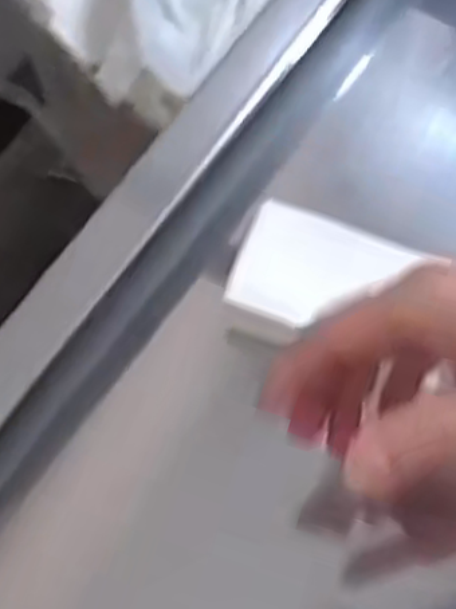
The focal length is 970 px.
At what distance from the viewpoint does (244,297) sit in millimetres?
499

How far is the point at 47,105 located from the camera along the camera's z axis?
1022 millimetres

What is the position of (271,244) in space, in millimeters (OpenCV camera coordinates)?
(23, -30, 501)

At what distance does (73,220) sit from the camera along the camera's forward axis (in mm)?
1527

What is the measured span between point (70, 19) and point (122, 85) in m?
0.159

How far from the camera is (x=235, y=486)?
64.4 centimetres

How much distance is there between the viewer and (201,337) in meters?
0.628

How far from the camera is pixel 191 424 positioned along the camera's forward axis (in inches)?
25.22

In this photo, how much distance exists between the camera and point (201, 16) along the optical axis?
79.6cm

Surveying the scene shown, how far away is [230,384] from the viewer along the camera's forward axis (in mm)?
636

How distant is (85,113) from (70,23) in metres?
0.083

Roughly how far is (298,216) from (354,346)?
15.7 centimetres

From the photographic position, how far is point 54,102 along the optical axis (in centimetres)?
101.7

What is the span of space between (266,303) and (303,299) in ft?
0.064

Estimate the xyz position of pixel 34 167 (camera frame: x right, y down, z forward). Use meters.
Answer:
(-0.288, -0.204, 1.488)

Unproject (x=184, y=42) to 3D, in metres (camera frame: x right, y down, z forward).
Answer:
(-0.034, -0.210, 0.793)
